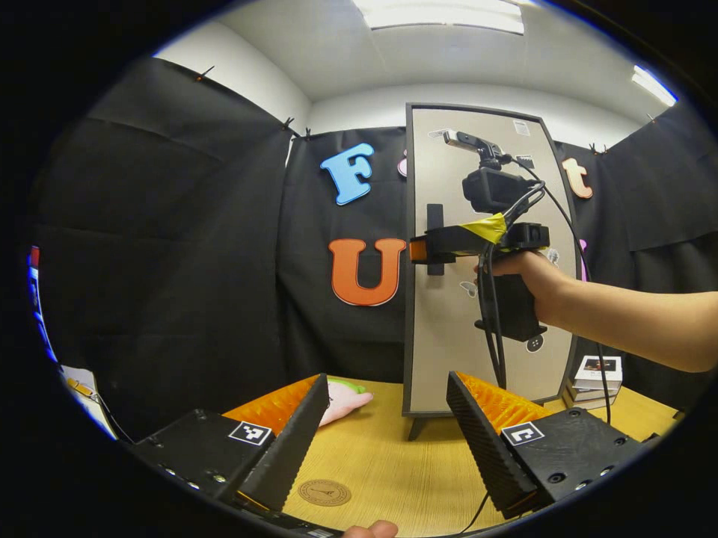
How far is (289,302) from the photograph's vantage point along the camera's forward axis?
0.970 meters

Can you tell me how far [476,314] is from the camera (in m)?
0.383

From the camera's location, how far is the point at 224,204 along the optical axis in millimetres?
759

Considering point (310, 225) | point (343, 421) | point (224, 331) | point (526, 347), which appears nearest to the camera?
point (526, 347)

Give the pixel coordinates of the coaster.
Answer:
[323,493]

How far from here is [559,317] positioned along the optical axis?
0.545ft

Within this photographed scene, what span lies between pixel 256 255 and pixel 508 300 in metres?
0.873

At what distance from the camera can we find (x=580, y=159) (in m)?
0.751

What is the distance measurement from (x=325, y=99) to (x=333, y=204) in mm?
1619

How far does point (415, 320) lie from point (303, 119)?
2.110 metres

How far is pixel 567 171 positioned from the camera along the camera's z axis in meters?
0.770

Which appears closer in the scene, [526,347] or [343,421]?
[526,347]

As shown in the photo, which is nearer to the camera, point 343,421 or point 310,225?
point 343,421

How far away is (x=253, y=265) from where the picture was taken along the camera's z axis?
86.5cm

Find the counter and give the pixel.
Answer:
(398,464)

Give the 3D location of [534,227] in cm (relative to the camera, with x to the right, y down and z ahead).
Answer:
(18.7, -5.3, 20.5)

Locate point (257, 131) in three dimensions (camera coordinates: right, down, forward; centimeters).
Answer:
(-47.7, -68.2, 82.9)

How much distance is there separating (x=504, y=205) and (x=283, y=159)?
1054 millimetres

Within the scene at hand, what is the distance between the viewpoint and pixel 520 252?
213mm
